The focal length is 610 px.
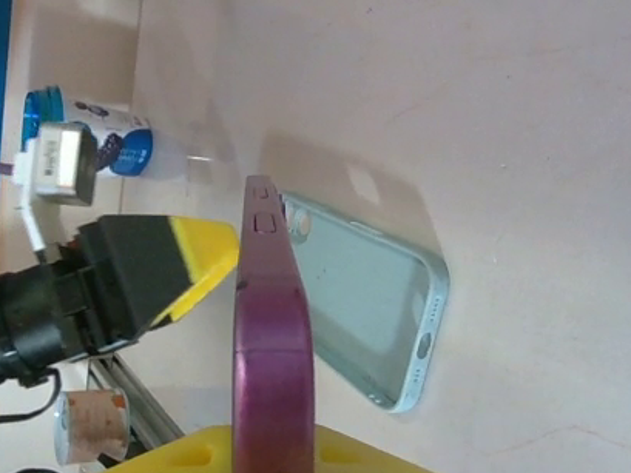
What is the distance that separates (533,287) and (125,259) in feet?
0.590

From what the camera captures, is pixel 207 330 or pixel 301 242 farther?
pixel 207 330

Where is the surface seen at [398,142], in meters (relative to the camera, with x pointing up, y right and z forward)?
(0.044, 0.038, 0.287)

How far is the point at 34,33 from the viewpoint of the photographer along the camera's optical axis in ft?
2.197

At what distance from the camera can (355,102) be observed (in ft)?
1.042

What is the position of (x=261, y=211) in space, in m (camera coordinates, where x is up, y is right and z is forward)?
(0.004, -0.009, 0.101)

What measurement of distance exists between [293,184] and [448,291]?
0.140m

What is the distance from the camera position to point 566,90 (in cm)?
21.6

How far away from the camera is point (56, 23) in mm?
681

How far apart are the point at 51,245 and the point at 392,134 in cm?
17.8

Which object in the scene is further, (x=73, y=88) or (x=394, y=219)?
(x=73, y=88)

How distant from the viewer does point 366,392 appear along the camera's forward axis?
0.947 ft

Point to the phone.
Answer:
[272, 379]

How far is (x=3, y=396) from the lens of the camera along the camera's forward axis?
2.297 feet

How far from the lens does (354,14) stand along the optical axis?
32.4 cm

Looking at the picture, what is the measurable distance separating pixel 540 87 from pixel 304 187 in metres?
0.158

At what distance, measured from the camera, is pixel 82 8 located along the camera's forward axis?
69.4cm

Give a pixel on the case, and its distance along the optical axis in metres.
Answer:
(364, 310), 0.298 metres

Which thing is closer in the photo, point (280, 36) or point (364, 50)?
point (364, 50)
